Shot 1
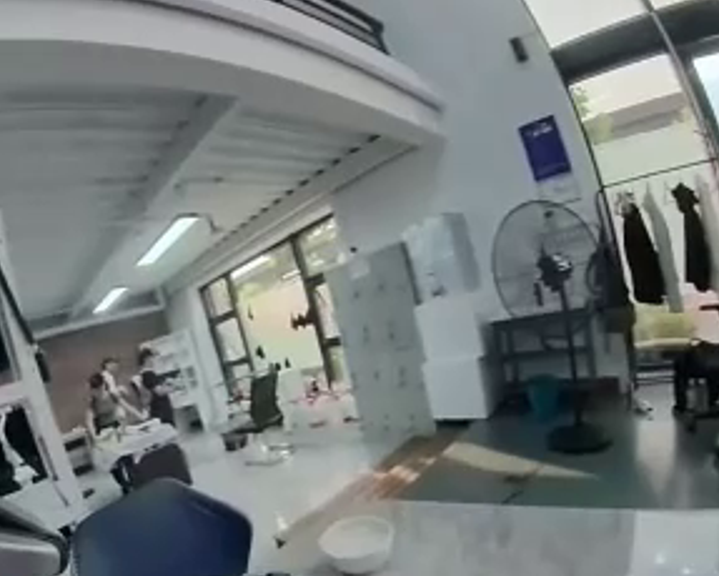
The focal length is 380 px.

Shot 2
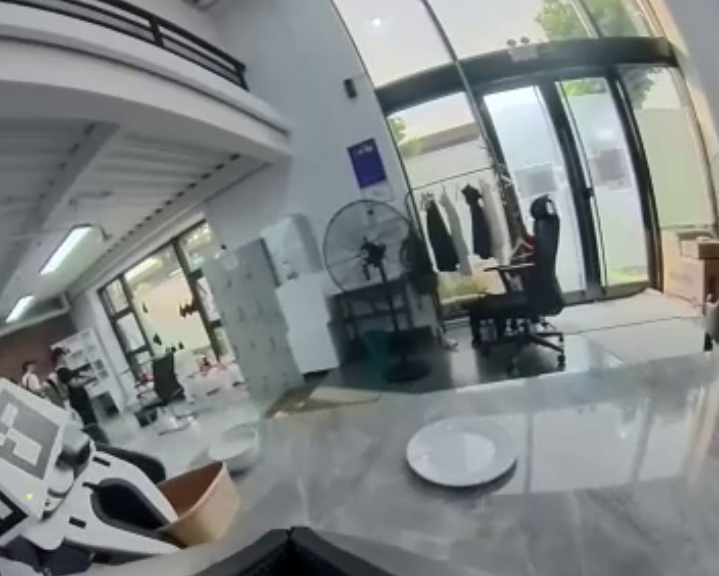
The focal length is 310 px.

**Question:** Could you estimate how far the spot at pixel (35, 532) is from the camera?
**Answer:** 0.08m

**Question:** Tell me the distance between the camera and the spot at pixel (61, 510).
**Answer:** 0.11m

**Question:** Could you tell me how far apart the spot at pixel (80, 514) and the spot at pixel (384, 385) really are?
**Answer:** 2.53m

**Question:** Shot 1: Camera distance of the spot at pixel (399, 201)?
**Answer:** 3.76m

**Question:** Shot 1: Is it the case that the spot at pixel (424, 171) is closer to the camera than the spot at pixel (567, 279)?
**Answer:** no

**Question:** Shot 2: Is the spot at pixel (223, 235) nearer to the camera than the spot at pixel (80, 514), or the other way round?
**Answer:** the spot at pixel (80, 514)

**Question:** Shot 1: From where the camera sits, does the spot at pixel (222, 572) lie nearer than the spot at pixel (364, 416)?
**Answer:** yes

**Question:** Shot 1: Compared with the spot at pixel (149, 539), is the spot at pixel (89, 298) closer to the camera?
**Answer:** no

